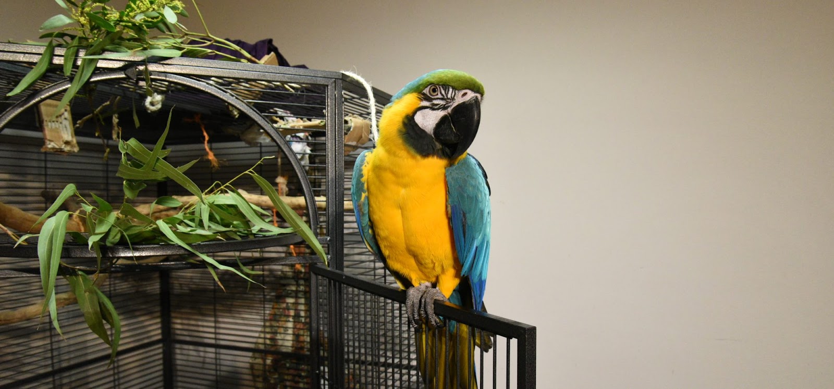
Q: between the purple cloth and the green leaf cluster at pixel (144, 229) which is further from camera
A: The purple cloth
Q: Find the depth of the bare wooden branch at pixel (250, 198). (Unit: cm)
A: 101.8 cm
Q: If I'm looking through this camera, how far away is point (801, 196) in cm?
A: 102.7 cm
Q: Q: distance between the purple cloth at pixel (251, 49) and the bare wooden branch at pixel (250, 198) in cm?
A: 28.4 cm
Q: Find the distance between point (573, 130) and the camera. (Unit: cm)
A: 119.4 cm
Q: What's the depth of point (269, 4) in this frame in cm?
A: 146.5 cm
